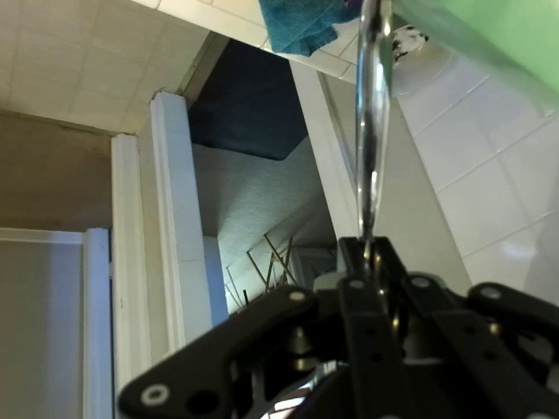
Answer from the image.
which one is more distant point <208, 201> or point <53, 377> point <208, 201>
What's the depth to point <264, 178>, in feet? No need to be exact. approx. 10 ft
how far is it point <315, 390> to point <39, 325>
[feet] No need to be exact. approx. 10 ft
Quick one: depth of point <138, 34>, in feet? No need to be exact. approx. 6 ft
